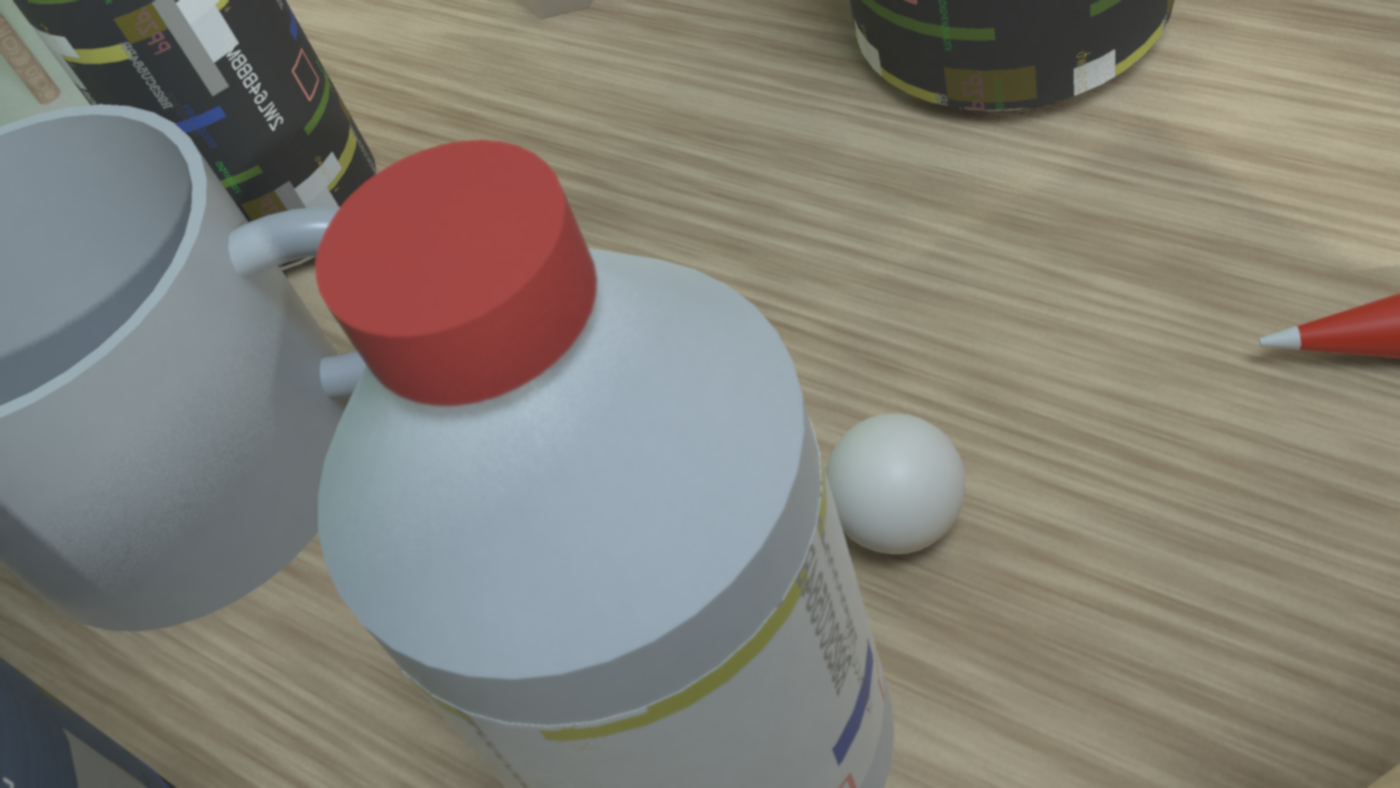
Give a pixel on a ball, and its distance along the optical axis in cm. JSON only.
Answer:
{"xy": [896, 483], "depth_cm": 26.8}

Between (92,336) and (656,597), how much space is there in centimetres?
23.7

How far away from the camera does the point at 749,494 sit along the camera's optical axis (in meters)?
0.180

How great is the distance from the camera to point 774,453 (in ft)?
0.603

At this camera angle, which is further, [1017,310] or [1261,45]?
[1261,45]

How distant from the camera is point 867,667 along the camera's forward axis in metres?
0.237

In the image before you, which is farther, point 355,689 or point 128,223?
point 128,223

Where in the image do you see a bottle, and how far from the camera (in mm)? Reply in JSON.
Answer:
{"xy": [586, 497], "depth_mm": 171}

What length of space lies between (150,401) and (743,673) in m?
0.143

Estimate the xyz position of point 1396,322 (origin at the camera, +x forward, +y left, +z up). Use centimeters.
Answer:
(27.8, -13.5, 1.4)

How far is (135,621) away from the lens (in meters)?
0.316

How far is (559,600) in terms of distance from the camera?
173 millimetres

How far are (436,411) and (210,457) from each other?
0.141 meters

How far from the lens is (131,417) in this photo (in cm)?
27.4

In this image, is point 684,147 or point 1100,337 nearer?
point 1100,337

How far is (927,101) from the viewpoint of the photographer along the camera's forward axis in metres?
0.363

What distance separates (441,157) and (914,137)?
0.207 m

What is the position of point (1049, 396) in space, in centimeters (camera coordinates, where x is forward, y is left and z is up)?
(30.2, -7.4, -0.1)

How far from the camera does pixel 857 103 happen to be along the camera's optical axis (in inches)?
14.51
